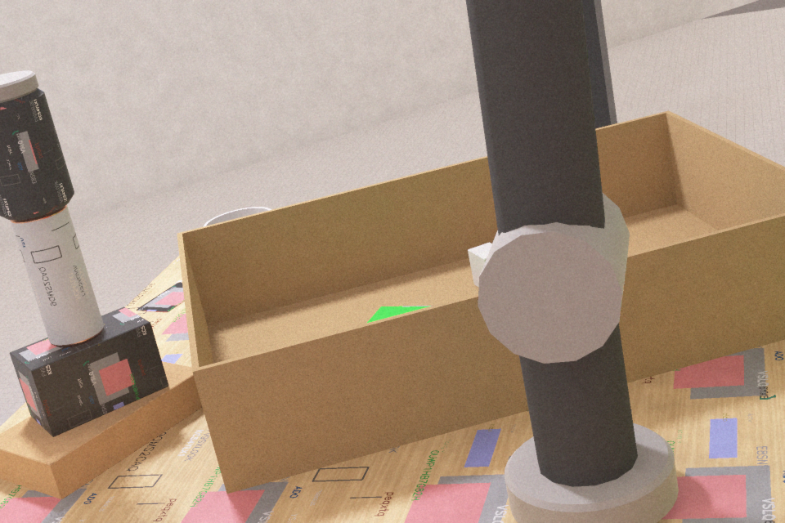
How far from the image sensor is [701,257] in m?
1.085

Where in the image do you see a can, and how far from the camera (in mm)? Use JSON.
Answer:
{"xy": [59, 278], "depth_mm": 1134}

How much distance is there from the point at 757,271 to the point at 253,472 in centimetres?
48.3

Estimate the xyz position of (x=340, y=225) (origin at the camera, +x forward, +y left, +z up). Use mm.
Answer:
(1425, 60, 42)

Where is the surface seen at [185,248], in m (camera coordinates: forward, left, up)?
(1.368, 0.232, 0.014)

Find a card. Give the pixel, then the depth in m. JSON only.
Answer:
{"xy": [165, 300], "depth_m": 1.547}

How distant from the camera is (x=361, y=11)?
188.65 inches

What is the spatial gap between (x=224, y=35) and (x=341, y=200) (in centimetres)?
328.7

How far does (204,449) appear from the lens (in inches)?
45.37

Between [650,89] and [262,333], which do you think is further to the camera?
[650,89]

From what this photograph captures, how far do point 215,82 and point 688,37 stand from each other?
6.836 feet

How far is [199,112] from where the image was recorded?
180.47 inches

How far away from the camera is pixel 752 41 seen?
196.66 inches

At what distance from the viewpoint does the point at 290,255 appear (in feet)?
4.674

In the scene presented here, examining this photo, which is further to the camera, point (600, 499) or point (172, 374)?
point (172, 374)

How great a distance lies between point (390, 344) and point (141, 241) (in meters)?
3.148

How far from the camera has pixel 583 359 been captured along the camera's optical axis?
86.6cm

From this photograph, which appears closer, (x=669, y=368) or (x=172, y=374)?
(x=669, y=368)

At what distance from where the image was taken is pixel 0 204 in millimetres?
1103
